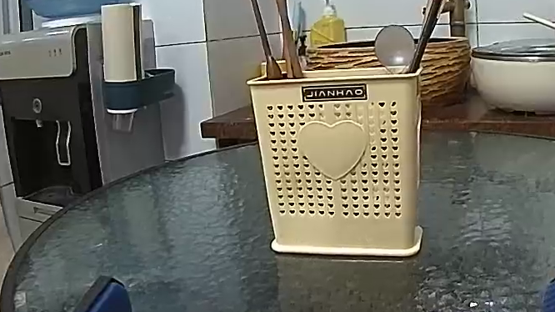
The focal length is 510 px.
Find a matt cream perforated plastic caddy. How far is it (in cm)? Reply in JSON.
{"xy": [337, 134], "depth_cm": 41.8}
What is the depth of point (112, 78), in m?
1.033
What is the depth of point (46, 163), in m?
1.116
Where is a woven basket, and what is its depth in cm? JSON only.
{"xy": [443, 74], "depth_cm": 107.1}
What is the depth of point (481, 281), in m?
0.377
